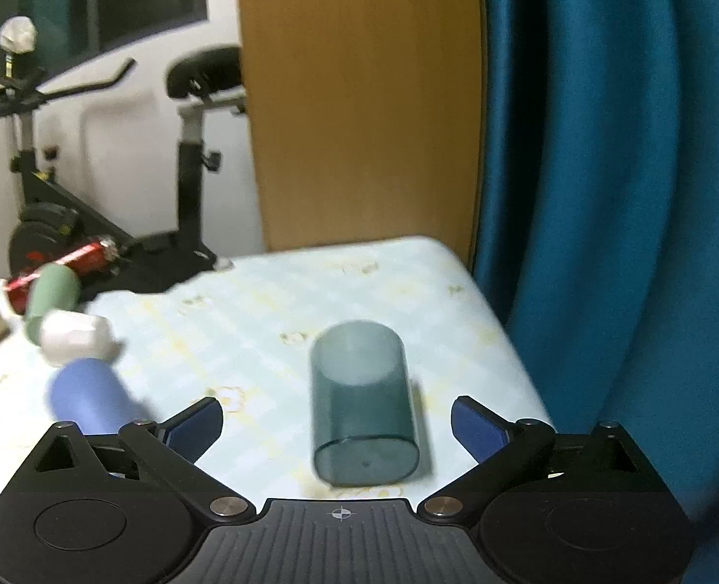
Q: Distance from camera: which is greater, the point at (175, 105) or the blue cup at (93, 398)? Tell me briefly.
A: The point at (175, 105), I'd say.
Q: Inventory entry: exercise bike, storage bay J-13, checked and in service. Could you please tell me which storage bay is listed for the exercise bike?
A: Bay J-13
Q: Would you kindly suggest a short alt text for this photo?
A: Open gripper facing cups on a patterned tabletop
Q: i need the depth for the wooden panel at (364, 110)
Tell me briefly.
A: 41.3 cm.
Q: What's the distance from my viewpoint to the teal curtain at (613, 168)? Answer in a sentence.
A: It's roughly 29.2 cm from the lens.
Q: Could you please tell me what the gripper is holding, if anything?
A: Nothing; it is empty.
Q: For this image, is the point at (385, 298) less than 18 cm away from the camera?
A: No
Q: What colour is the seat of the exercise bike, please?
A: The seat of the exercise bike is black.
